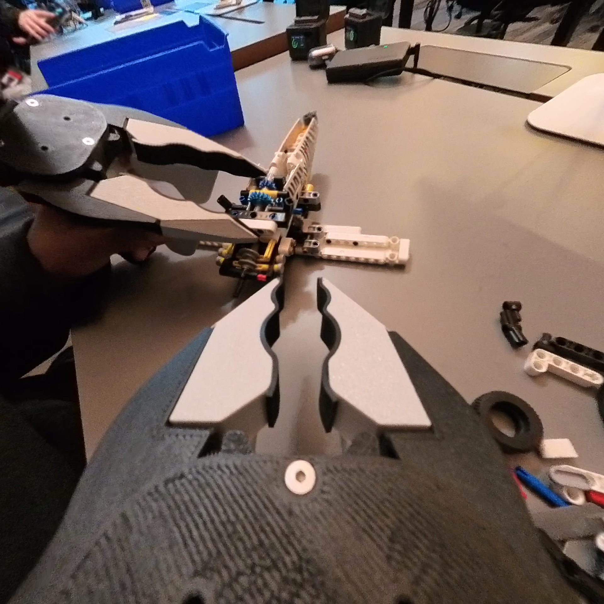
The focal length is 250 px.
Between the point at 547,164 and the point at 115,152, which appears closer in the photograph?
the point at 115,152

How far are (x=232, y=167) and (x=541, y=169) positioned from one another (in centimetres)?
29.8

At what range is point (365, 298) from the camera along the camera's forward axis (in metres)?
0.201

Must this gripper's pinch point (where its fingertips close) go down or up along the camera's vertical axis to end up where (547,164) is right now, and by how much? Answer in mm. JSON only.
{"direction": "up", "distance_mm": 123}

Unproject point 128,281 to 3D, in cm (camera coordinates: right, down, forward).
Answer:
(-17.1, -2.0, 25.0)

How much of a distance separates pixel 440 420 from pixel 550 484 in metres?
0.123

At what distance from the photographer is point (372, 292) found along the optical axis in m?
0.203

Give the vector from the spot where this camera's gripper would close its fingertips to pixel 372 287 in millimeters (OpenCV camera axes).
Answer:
(58, 3, 53)

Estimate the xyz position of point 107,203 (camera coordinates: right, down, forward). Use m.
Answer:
(-0.118, -0.060, 0.153)

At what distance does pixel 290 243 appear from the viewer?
19.4 cm

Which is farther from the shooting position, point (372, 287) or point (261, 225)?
point (372, 287)

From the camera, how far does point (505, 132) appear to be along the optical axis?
295mm

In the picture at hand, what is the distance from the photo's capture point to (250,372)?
7.7 cm

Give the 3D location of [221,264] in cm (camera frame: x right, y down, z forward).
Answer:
(-6.3, -3.0, 20.0)

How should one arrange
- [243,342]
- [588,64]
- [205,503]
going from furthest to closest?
[588,64] → [243,342] → [205,503]

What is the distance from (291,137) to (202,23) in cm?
39.9

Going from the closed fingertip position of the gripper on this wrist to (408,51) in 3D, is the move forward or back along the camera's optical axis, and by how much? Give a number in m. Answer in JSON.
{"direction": "forward", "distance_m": 0.252}

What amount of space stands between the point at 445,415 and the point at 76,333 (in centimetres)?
28.6

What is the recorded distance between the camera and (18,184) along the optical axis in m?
0.149

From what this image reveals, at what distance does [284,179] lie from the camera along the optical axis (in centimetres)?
20.4

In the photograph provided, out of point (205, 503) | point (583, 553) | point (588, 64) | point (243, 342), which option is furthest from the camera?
point (588, 64)

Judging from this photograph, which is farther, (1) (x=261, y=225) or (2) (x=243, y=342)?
(1) (x=261, y=225)

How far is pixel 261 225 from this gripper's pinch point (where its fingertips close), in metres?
0.060

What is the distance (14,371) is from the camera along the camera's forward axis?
220mm

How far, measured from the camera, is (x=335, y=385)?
73 mm

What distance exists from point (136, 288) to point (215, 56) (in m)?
0.318

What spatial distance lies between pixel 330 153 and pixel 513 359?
29.7cm
